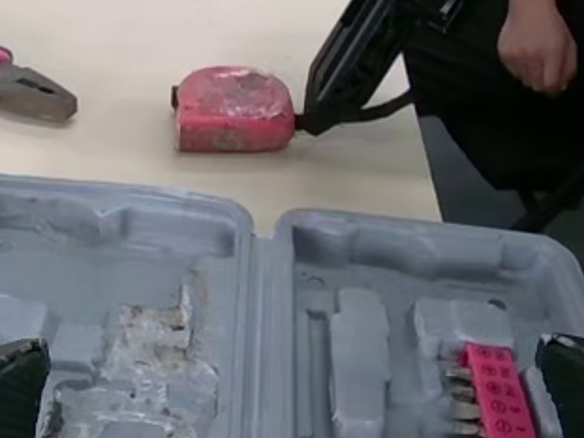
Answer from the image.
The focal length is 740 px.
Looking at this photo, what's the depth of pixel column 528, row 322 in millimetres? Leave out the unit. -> 281
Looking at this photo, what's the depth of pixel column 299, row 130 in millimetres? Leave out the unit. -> 377
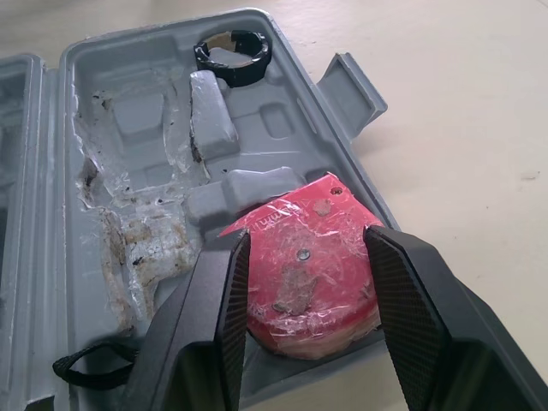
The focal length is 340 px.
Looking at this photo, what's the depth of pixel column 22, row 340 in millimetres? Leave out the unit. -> 113
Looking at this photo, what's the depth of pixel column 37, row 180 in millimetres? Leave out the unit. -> 141
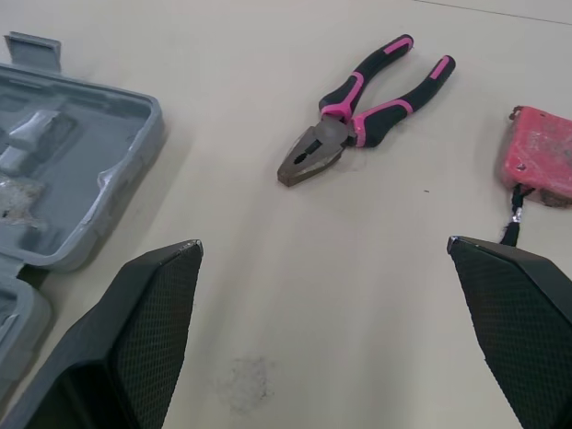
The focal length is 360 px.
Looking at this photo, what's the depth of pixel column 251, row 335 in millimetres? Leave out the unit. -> 178
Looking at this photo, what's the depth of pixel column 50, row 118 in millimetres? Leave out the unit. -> 233
